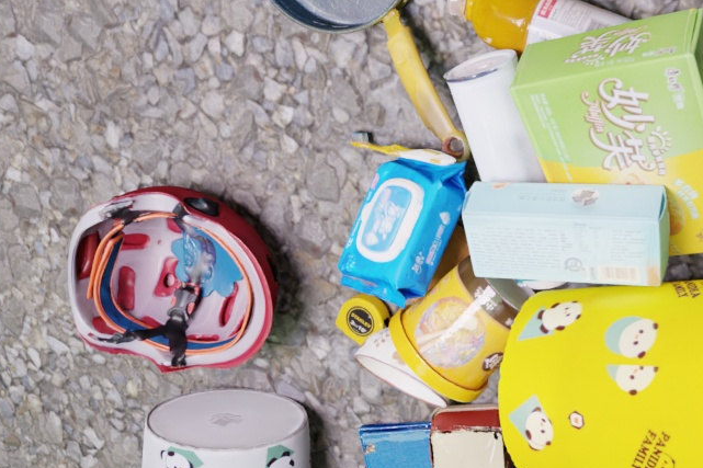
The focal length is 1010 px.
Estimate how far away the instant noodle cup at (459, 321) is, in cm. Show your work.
Edge pixels: (513, 280), (440, 395)
Real size parallel to the image plane ≈ 13.4 cm
Size in the image = √((513 - 440)² + (395 - 280)²) = 136 px
Distance = focal length · real size / size in the image = 1010 · 13.4 / 136 = 99.5 cm
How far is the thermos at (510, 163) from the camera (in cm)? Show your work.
Edge pixels: (479, 55), (534, 290)
Real size parallel to the image plane ≈ 22.6 cm
Size in the image = √((534 - 479)² + (290 - 55)²) = 241 px
Distance = focal length · real size / size in the image = 1010 · 22.6 / 241 = 94.7 cm
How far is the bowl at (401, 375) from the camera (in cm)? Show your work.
Edge pixels: (376, 331), (440, 407)
Real size parallel to the image plane ≈ 10.6 cm
Size in the image = √((440 - 376)² + (407 - 331)²) = 99 px
Distance = focal length · real size / size in the image = 1010 · 10.6 / 99 = 108.1 cm
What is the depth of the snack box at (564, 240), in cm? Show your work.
Edge pixels: (464, 229), (668, 235)
Real size parallel to the image plane ≈ 17.9 cm
Size in the image = √((668 - 464)² + (235 - 229)²) = 204 px
Distance = focal length · real size / size in the image = 1010 · 17.9 / 204 = 88.6 cm
